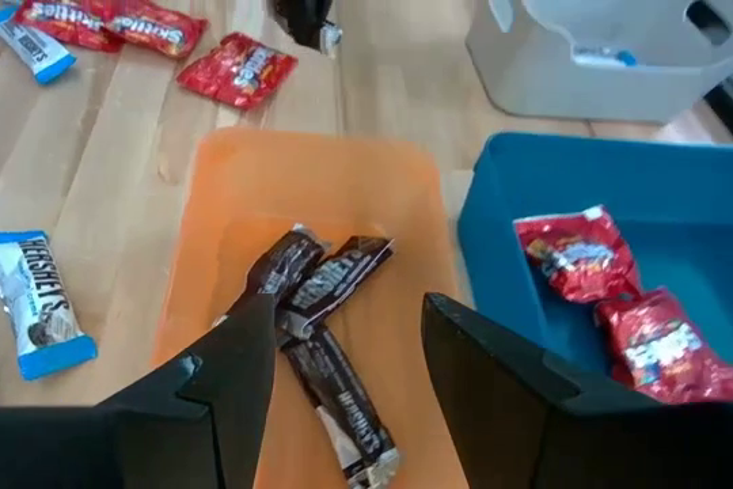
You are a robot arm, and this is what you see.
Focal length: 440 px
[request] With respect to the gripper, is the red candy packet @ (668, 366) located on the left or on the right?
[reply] right
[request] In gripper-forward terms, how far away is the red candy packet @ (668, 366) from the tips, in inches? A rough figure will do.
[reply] 4
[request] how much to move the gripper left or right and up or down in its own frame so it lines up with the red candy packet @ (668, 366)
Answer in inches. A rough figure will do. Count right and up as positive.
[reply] (7, -4)
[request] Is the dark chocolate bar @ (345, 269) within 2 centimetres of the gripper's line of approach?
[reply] no
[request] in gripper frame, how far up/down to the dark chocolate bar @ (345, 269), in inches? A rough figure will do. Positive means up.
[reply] -2
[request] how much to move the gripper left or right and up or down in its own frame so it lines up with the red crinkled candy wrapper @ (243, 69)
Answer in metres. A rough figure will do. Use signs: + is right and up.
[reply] (-0.07, 0.06)
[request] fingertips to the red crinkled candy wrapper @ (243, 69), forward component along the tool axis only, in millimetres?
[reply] 286
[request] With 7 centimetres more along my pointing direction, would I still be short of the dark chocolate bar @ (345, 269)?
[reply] yes
